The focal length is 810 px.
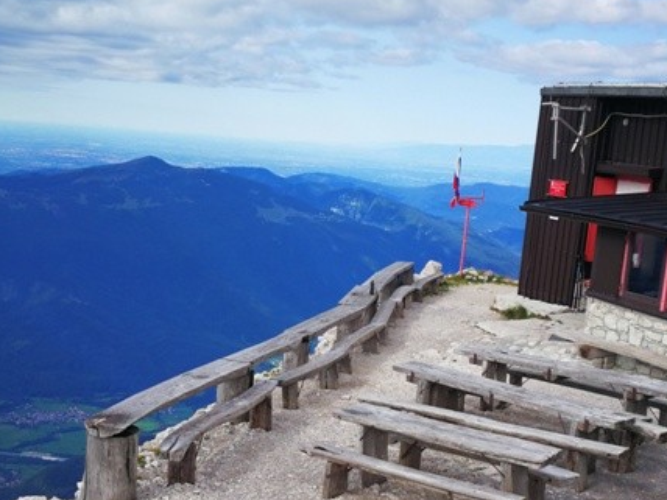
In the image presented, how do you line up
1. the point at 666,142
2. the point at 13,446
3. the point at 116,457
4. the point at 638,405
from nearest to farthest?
the point at 116,457
the point at 638,405
the point at 666,142
the point at 13,446

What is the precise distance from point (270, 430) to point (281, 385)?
36.5 inches

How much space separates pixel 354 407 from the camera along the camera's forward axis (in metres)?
8.92

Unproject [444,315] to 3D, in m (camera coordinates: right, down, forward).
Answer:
(2.56, 1.53, 18.89)

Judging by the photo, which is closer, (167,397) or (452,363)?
(167,397)

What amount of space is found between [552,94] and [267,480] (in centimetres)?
1355

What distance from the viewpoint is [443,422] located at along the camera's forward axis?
8817 millimetres

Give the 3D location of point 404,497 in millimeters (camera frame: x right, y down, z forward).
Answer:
(728, 2562, 8301)

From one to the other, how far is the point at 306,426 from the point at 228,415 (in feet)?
5.41

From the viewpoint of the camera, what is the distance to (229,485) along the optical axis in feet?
28.5

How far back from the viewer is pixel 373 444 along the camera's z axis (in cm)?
853

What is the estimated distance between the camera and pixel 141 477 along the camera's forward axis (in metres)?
8.68

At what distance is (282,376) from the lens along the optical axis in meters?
11.4

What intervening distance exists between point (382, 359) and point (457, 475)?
6013 millimetres

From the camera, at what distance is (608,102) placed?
18.6 m

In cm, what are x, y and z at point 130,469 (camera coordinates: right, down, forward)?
(-205, 222, 796)

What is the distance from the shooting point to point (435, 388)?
10631 millimetres

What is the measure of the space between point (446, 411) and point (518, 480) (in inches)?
60.1

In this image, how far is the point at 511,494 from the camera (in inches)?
288

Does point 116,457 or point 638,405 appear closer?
point 116,457

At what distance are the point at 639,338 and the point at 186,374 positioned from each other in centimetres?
880

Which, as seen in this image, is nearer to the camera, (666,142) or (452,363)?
(452,363)

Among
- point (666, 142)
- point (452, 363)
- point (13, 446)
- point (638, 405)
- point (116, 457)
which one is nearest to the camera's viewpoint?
point (116, 457)
